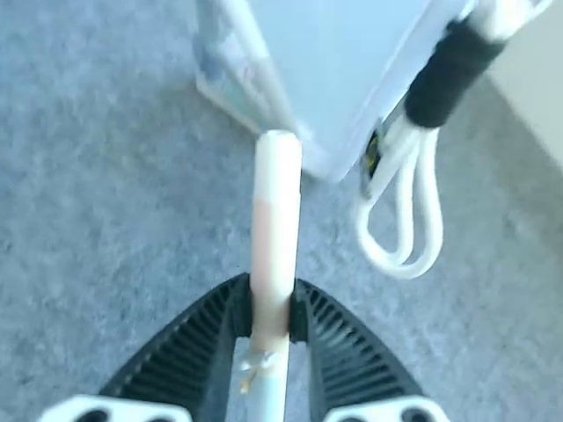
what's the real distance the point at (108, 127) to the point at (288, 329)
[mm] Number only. 183
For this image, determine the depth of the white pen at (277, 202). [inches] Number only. 4.3
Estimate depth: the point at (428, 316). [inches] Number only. 10.5
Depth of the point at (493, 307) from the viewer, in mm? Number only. 293
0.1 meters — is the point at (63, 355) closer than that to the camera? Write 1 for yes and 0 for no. 0
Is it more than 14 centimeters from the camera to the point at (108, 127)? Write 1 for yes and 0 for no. 1
